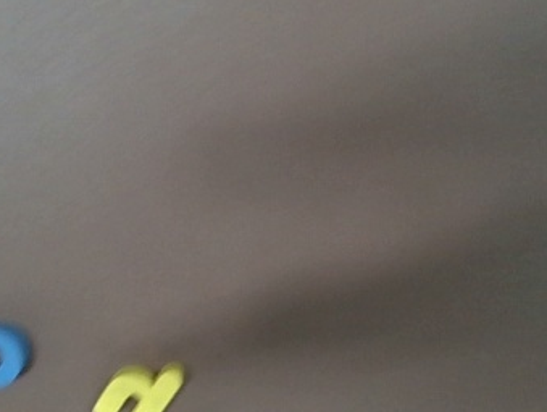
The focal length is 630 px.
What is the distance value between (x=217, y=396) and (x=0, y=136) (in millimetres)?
129

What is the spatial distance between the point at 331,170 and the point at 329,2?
0.188ft

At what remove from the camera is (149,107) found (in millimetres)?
221

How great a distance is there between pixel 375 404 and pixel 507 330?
5.9cm

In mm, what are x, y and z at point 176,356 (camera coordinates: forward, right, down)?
(241, -38, 59)

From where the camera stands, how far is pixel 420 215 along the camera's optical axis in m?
0.232

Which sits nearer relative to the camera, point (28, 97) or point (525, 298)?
point (28, 97)

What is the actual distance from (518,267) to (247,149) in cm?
11.1

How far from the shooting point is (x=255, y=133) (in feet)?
0.734

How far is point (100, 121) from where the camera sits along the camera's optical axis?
0.221 meters

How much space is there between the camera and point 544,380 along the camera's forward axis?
247mm

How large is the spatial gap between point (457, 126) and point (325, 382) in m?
0.109

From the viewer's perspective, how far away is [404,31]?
218 millimetres

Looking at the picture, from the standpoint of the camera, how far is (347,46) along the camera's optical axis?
21.8 cm

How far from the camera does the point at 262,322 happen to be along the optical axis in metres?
0.239

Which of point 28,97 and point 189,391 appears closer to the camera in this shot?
point 28,97

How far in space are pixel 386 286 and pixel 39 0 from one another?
16.1 centimetres

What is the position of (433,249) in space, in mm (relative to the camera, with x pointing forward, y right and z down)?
(235, 59, 16)

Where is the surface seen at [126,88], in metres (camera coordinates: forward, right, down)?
(0.219, -0.052, -0.041)

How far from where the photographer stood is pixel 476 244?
23.5 cm

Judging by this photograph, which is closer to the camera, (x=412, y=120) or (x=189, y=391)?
(x=412, y=120)
